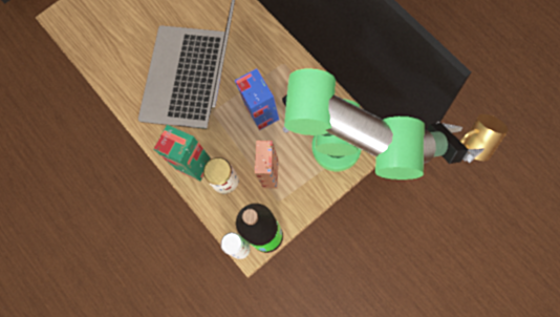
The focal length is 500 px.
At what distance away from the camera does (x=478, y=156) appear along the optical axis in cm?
123.0

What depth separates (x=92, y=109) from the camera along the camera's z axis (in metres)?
2.341

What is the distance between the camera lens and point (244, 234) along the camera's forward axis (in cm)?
109.5

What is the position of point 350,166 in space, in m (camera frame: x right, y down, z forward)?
(0.194, 0.022, 1.356)

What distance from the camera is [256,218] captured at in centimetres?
103.9

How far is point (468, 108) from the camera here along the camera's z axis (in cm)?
218.0

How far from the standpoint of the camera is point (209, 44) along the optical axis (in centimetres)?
150.5

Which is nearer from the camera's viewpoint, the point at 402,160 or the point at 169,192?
the point at 402,160

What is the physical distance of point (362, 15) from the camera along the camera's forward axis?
1.438 meters

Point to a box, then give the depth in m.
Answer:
(257,99), 1.274 m

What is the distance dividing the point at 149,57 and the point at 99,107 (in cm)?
92.8

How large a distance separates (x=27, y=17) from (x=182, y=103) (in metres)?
1.508

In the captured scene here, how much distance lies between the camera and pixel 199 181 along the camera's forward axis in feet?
4.576

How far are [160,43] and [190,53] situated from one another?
9.7cm

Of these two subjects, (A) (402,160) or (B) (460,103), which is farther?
(B) (460,103)

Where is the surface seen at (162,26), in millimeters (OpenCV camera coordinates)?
(-353, -394, 1537)

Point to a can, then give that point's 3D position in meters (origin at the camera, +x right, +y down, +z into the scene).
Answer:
(235, 246), at (-0.107, 0.211, 1.205)

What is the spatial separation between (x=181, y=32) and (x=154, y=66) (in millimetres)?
134

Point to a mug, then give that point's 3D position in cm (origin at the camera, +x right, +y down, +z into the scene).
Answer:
(485,135), at (49.8, -5.4, 119.6)
